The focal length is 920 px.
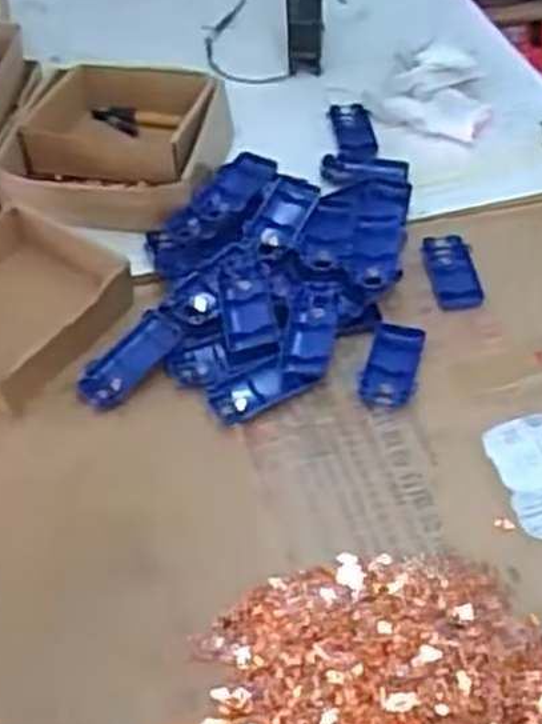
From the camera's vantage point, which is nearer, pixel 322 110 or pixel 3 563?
pixel 3 563

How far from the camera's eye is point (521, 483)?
0.726 meters

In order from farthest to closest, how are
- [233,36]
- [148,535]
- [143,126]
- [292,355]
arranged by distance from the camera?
[233,36] > [143,126] > [292,355] > [148,535]

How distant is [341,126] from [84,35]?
383 millimetres

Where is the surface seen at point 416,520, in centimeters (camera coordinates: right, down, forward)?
(11.3, 12.3, 71.0)

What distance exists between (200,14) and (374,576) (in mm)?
831

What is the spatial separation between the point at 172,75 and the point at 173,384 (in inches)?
15.39

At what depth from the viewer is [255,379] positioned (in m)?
0.793

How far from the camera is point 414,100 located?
1.073 meters

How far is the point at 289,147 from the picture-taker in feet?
3.338

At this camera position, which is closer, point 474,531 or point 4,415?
point 474,531

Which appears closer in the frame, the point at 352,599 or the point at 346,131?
the point at 352,599

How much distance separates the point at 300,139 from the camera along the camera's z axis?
3.381 ft

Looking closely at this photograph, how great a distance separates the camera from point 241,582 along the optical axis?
69.4cm

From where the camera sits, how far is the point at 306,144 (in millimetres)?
1026

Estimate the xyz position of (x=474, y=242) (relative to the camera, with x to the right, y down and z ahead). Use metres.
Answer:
(0.204, -0.120, 0.908)

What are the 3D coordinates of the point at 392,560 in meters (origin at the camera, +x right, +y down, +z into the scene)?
(0.091, 0.148, 0.681)

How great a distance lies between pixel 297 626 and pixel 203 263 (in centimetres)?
36.2

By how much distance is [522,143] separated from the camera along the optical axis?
1079 millimetres

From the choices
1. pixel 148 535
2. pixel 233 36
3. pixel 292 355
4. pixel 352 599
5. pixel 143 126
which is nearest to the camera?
pixel 352 599

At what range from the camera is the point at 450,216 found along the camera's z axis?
3.112ft

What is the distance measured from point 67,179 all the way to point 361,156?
315 millimetres

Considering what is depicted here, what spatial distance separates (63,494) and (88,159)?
343 mm
